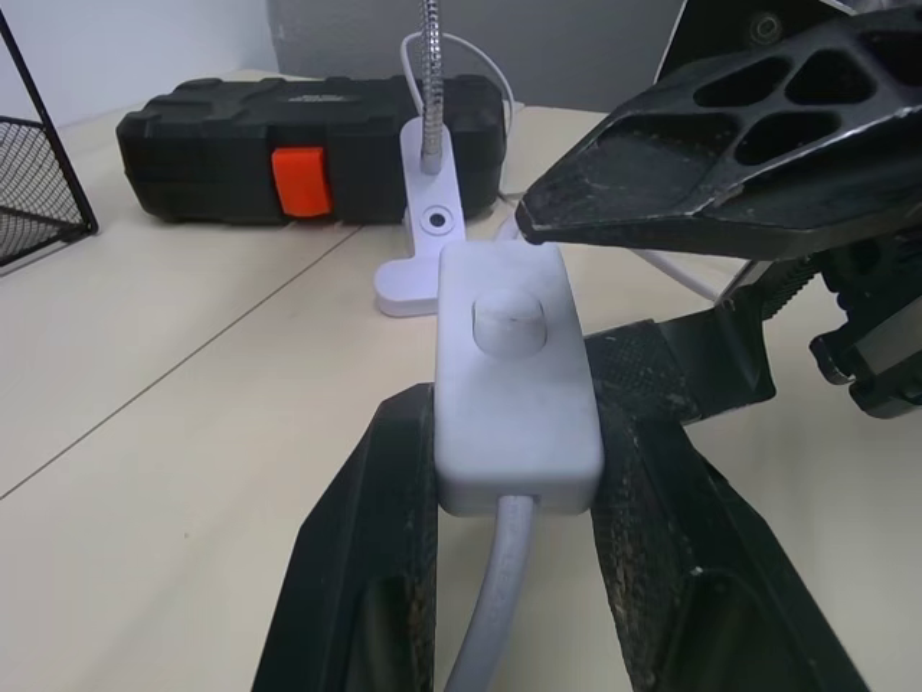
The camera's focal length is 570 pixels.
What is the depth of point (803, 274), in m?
0.14
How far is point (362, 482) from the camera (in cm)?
7.1
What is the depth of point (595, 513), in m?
0.08
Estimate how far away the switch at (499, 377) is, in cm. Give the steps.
Actual size ≈ 2.3 cm
Endpoints: (437, 377), (591, 377)
Size in pixels = 591 − 437 = 154 px
Distance from the camera = focal length × actual size ÷ size in pixels = 570 × 2.3 ÷ 154 = 8.5 cm
